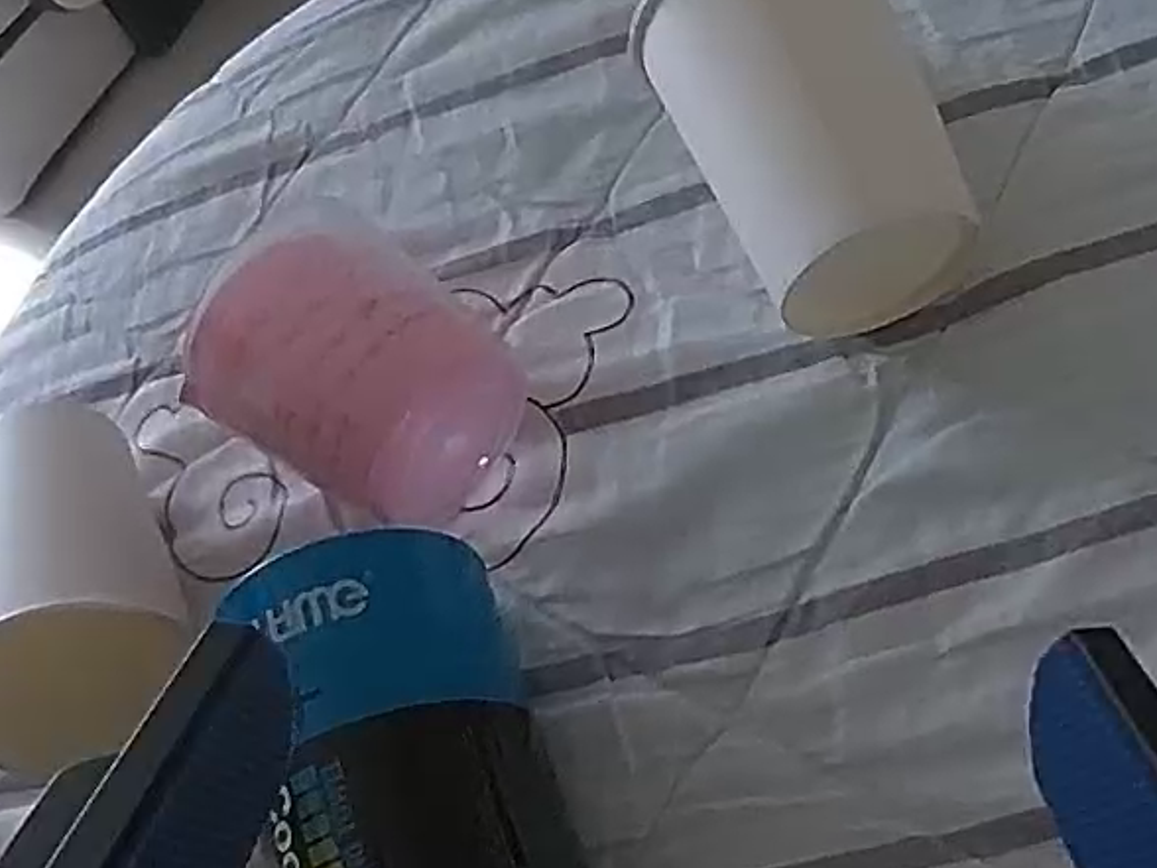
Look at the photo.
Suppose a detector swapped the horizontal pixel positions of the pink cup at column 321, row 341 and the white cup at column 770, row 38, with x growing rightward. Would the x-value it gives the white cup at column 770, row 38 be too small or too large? too small
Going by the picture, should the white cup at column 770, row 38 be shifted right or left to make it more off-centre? right
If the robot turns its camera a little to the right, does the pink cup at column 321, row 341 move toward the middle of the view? no
